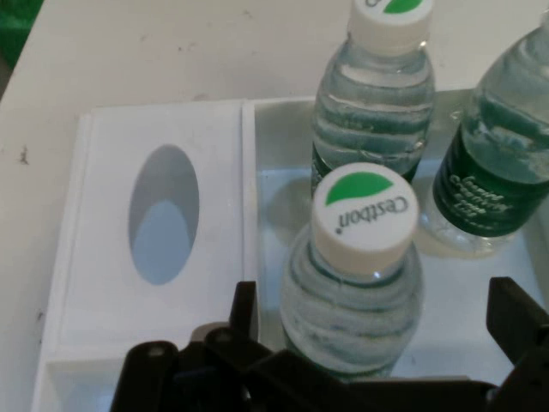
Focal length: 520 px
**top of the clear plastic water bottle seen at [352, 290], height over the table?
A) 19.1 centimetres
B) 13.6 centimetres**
A

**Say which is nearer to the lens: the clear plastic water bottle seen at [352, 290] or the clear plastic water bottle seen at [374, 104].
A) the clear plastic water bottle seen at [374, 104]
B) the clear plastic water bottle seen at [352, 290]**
B

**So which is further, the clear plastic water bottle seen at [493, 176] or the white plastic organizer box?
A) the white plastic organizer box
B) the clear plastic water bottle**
A

